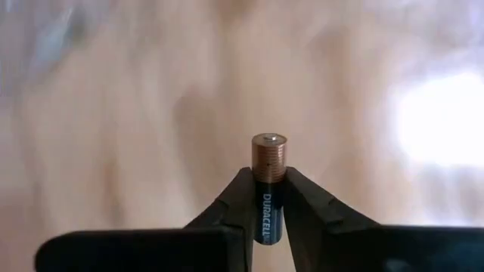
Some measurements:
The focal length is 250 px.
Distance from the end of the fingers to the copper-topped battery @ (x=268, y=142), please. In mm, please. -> 27 millimeters
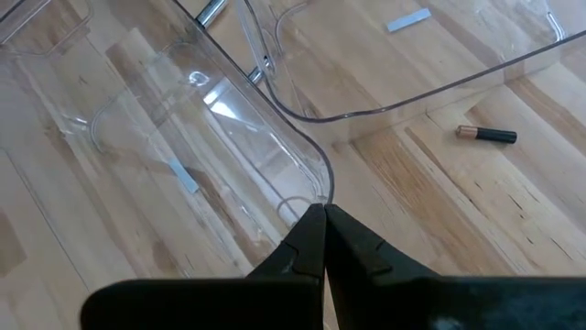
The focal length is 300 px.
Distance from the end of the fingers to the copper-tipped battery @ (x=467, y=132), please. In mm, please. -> 196 millimeters
